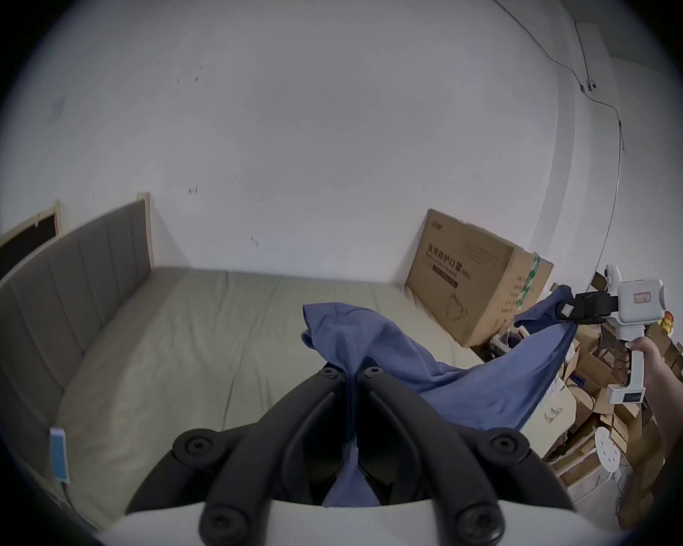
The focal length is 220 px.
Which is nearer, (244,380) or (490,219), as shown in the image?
(244,380)

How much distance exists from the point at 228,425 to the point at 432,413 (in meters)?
0.543

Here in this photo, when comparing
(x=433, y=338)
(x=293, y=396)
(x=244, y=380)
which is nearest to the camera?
(x=293, y=396)

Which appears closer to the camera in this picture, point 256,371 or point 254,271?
point 256,371

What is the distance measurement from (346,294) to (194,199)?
88.9 centimetres

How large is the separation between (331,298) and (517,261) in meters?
0.847

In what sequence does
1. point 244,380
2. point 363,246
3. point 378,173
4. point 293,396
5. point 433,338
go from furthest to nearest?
point 363,246
point 378,173
point 433,338
point 244,380
point 293,396

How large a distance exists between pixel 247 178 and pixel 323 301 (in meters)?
0.673

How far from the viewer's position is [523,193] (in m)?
1.302

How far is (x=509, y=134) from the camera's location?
1026 millimetres

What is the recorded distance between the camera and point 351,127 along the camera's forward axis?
0.869m

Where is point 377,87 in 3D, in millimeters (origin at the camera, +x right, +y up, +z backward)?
(168, 913, -787)

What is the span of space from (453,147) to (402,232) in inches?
24.33

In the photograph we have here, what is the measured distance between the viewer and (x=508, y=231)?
142.9cm

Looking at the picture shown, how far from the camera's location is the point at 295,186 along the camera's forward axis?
94.4 centimetres

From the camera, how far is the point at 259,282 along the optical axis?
999 millimetres

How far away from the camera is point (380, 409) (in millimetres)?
70

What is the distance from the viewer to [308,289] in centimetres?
104.6

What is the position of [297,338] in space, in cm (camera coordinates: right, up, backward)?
(-15.4, -23.0, -72.6)

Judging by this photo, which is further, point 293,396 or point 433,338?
point 433,338

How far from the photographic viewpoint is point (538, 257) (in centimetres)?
72.1

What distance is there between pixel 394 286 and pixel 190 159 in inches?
51.39

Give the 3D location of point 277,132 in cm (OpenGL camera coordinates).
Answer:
(-29.1, 62.8, -80.5)
